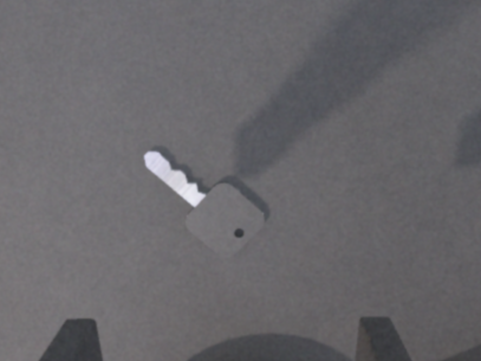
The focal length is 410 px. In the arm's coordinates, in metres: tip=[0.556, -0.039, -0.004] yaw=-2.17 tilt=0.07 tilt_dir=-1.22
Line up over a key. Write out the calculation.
Key: at (212, 208)
Spot straight below the gripper: (229, 246)
Gap right in the image ≈ -0.006 m
Gap up in the image ≈ 0.016 m
Image right, in the arm's axes = (cos(yaw), sin(yaw)) = (cos(-2.17), sin(-2.17)) = (-0.564, -0.826)
Image up, in the arm's axes = (-sin(yaw), cos(yaw)) = (0.826, -0.564)
Move = gap right × image right + gap up × image up = -0.006 × (-0.564, -0.826) + 0.016 × (0.826, -0.564) = (0.017, -0.004) m
Goal = tip + move = (0.556, -0.039) + (0.017, -0.004) = (0.573, -0.043) m
Distance to move = √(0.017² + (-0.004)²) = 0.017 m
Lined up to begin with (within 0.02 m)? 0.017 < 0.02, so yes
